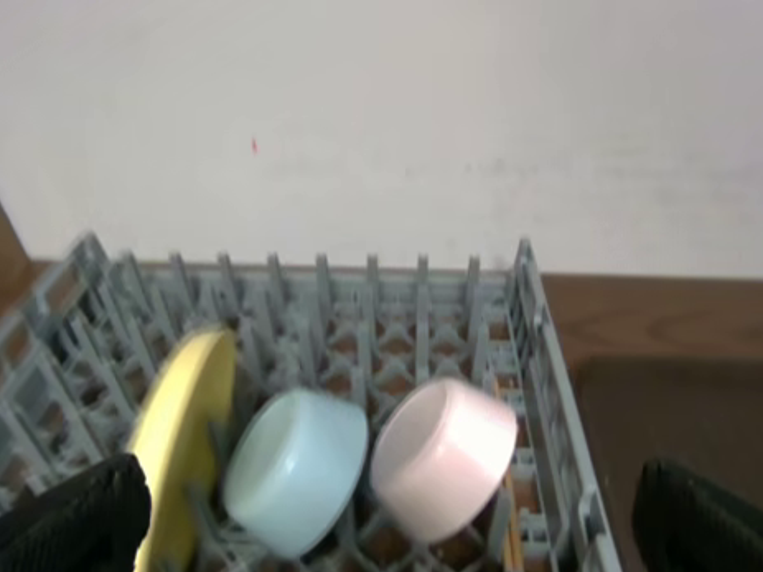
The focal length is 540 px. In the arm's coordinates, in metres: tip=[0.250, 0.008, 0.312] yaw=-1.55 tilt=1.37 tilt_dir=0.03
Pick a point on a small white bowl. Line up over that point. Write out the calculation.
Small white bowl: at (297, 462)
Going straight down, the gripper lands: below the picture
Error right in the picture ≈ -0.055 m
Error up in the picture ≈ 0.148 m
Picture right, in the arm's axes = (cos(yaw), sin(yaw)) = (cos(-1.55), sin(-1.55)) = (0.021, -1.000)
Picture up, in the arm's axes = (-sin(yaw), cos(yaw)) = (1.000, 0.021)
Move = error right × picture right + error up × picture up = -0.055 × (0.021, -1.000) + 0.148 × (1.000, 0.021) = (0.147, 0.058) m
Target = tip + move = (0.250, 0.008) + (0.147, 0.058) = (0.397, 0.066) m
Distance to move = √(0.147² + 0.058²) = 0.158 m
Lined up before moving (within 0.02 m)? 0.158 ≥ 0.02, so no
